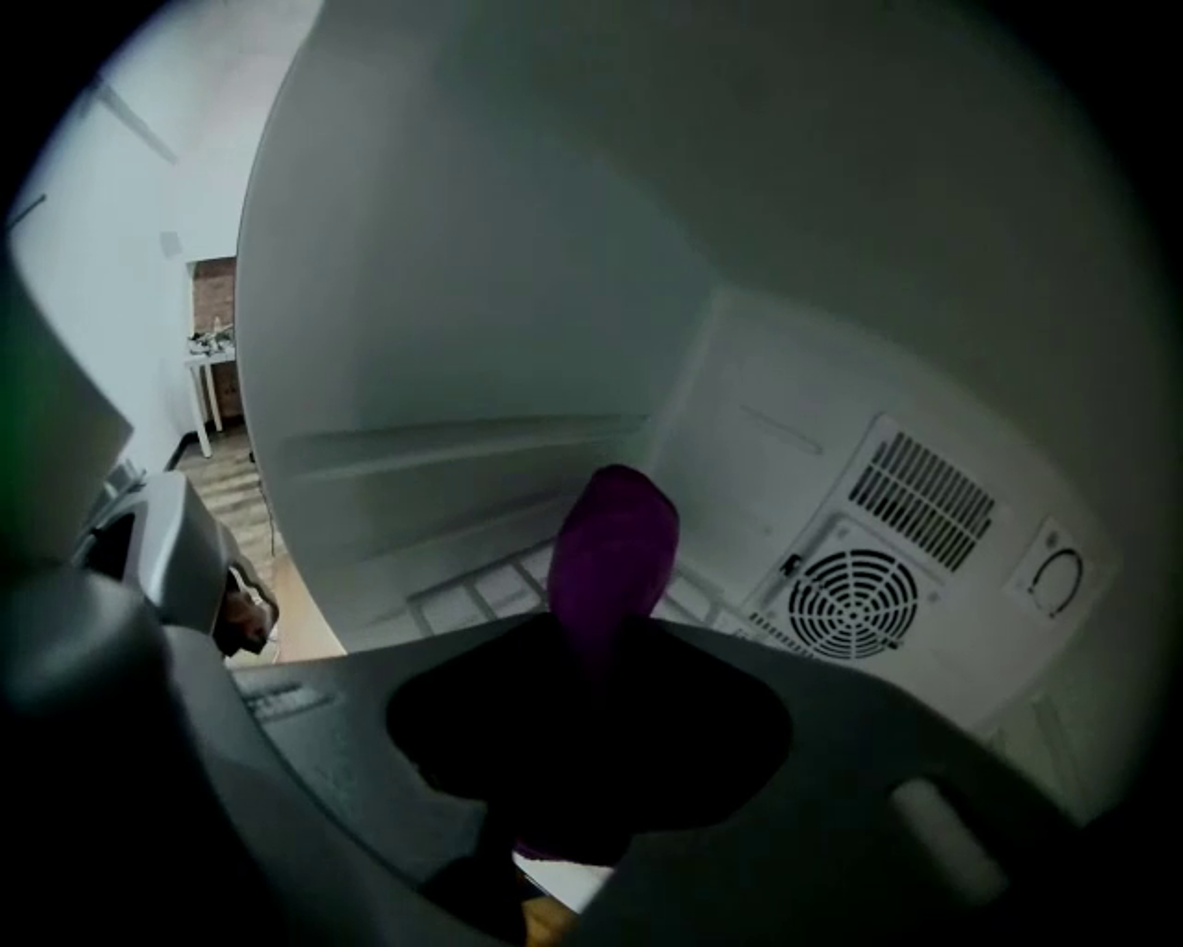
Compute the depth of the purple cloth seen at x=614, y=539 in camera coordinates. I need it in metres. 0.109 metres
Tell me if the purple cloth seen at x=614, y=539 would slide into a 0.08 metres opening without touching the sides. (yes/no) yes
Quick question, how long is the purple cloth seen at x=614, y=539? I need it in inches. 2.8 inches
